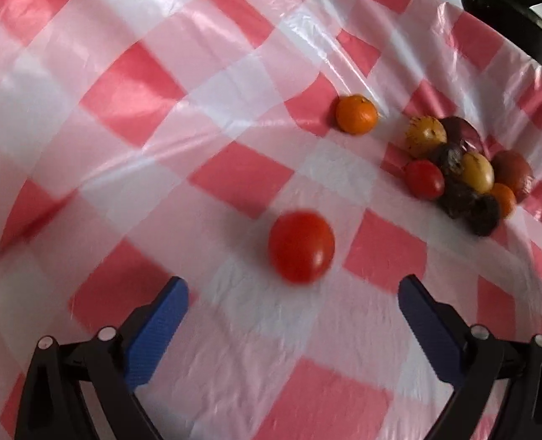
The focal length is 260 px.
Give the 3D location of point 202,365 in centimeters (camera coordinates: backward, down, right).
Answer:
(-10.1, 6.6, -3.2)

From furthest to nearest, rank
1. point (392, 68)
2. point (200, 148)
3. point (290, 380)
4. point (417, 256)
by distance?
point (392, 68), point (200, 148), point (417, 256), point (290, 380)

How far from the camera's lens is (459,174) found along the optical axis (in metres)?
0.189

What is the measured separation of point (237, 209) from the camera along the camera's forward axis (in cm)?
15.6

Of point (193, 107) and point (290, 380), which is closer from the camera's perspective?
point (290, 380)

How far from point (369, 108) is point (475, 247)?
0.525ft

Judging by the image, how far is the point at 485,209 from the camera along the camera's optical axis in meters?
0.160

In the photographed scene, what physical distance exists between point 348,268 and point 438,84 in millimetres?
244

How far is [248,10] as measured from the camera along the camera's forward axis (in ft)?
0.493

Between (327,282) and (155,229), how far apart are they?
0.101m

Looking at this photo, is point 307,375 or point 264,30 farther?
point 264,30

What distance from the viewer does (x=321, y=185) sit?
0.181 metres

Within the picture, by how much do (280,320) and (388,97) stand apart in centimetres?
26.7

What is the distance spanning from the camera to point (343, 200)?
17.5 cm

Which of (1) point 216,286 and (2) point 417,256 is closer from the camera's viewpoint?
(1) point 216,286

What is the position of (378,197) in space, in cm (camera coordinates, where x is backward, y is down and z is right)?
(-18.4, -1.7, 8.2)

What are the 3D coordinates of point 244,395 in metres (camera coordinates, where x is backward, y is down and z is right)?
(-0.096, 0.078, -0.014)

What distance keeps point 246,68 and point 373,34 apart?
0.178m

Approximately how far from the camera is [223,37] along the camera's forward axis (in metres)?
0.138

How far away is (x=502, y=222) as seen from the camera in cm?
20.0

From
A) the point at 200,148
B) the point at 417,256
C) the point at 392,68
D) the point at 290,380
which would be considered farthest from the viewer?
the point at 392,68

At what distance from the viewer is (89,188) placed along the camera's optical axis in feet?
0.459

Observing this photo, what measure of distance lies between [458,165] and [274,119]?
0.175 metres
